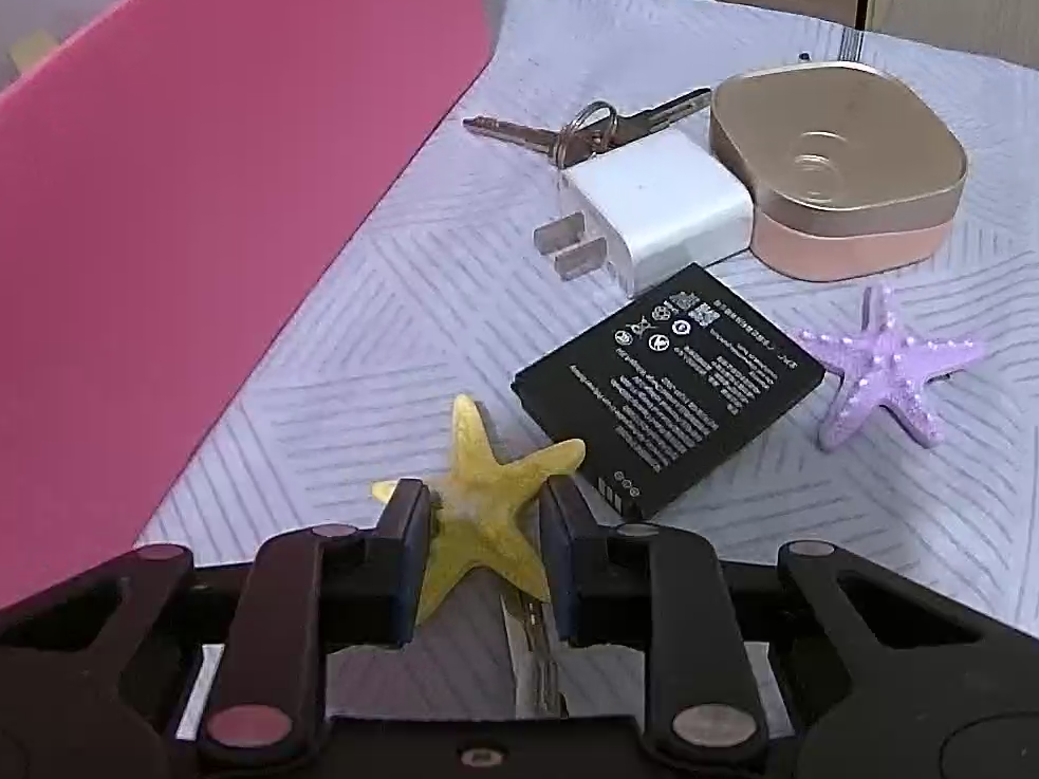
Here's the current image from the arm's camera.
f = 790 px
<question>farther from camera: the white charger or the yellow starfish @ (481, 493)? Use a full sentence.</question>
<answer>Between the white charger and the yellow starfish @ (481, 493), the object deeper in the scene is the white charger.</answer>
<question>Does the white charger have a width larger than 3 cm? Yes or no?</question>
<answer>Yes.</answer>
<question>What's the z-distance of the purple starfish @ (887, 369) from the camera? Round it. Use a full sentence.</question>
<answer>Relative to the camera, the purple starfish @ (887, 369) sits at a depth of 18 cm.</answer>
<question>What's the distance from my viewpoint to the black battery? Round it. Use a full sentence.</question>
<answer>Measured from the camera, the black battery is 18 cm away.</answer>
